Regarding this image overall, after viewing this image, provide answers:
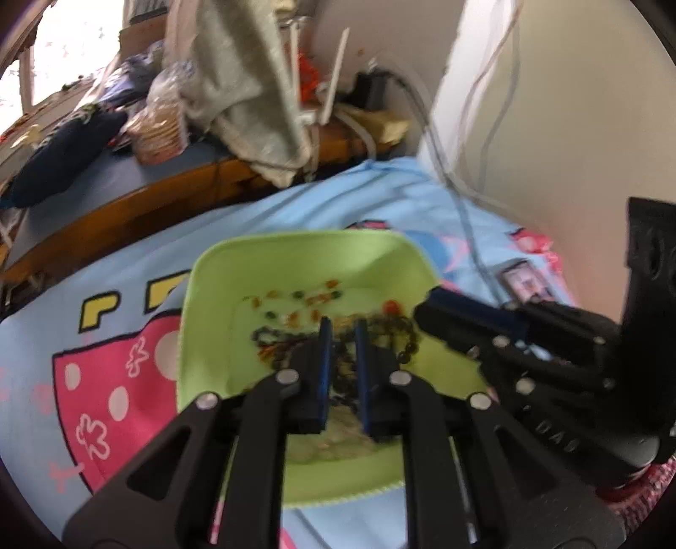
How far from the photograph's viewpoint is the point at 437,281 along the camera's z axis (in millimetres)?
179

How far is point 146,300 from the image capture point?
0.613 ft

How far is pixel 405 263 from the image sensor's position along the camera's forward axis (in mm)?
205

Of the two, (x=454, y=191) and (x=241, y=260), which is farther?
(x=454, y=191)

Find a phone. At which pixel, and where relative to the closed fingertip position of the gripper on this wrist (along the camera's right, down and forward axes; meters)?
[526,283], offset (0.222, -0.015, 0.126)

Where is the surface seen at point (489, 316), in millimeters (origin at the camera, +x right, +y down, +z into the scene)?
(75, 25, 115)

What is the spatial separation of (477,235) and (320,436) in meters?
0.296

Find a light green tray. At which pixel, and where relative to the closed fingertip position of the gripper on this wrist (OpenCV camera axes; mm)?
(296, 243), offset (-34, -52, 59)

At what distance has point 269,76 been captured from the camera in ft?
0.684

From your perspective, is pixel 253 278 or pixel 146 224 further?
pixel 146 224

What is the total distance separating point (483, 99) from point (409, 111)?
0.566ft

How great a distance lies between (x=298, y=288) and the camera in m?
0.211

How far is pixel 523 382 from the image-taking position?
0.071 meters

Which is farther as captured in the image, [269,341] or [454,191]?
[454,191]

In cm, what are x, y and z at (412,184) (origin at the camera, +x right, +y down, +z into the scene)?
(10.6, -12.4, 36.8)

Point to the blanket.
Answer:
(106, 338)

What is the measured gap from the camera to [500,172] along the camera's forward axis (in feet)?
1.305

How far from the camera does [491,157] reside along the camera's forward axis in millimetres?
402

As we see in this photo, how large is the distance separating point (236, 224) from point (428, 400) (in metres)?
0.250

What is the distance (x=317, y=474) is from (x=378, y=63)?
1.626ft

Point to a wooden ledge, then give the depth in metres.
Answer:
[127, 211], 0.222 metres
